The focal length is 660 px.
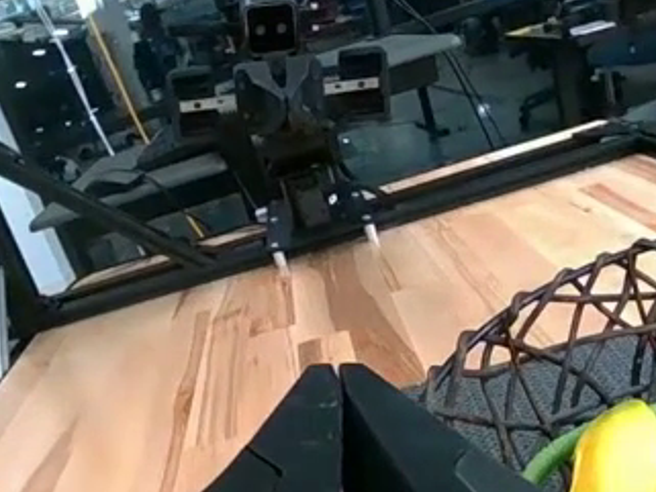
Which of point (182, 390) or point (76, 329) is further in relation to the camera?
point (76, 329)

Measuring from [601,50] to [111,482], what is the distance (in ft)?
7.568

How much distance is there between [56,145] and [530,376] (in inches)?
144.20

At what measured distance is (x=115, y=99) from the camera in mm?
3573

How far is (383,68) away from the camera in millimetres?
609

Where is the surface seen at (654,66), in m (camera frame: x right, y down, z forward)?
(1.629, -0.897, 3.450)

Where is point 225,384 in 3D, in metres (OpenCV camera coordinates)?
(-0.082, 0.111, 0.518)

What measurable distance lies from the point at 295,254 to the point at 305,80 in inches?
9.69

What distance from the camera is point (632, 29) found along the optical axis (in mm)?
2278

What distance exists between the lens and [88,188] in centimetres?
111.8

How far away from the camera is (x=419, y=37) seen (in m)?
1.267

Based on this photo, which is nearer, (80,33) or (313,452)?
(313,452)

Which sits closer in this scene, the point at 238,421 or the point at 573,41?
the point at 238,421

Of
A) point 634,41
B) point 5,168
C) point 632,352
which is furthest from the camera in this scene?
point 634,41

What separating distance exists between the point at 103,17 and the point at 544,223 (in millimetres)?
3358

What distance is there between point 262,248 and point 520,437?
45.6 centimetres

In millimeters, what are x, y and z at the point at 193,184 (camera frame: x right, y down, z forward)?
(-227, -102, 1098)

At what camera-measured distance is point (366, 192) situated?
2.687ft

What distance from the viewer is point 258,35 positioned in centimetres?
61.3

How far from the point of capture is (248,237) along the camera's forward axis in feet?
2.646

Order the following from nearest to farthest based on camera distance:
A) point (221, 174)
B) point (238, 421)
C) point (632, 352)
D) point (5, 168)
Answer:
point (632, 352) < point (238, 421) < point (5, 168) < point (221, 174)

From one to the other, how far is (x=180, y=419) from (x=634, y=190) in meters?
0.474

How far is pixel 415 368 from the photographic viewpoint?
467mm
